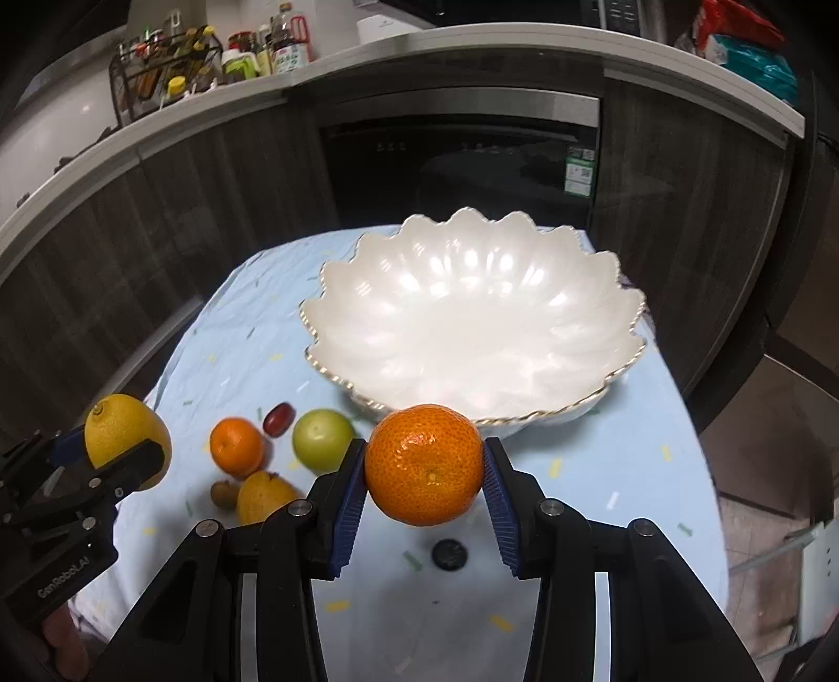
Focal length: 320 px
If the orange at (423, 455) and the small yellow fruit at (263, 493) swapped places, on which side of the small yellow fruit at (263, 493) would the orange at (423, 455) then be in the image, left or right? Left
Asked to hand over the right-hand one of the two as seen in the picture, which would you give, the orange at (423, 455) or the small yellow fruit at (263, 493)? The orange
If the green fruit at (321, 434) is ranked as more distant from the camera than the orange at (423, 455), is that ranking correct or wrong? Correct
